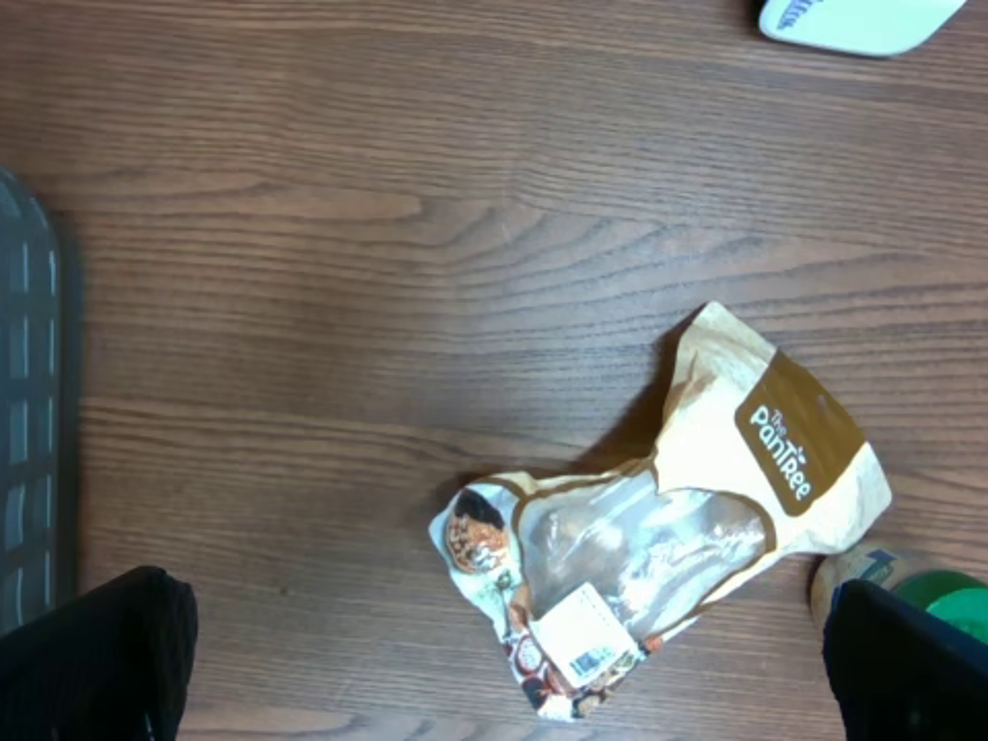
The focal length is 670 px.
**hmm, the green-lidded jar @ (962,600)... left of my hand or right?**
Right.

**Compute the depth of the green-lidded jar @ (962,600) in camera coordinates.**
About 295 millimetres.

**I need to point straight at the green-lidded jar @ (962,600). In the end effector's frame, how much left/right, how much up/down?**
Right: 204 millimetres and down: 148 millimetres.

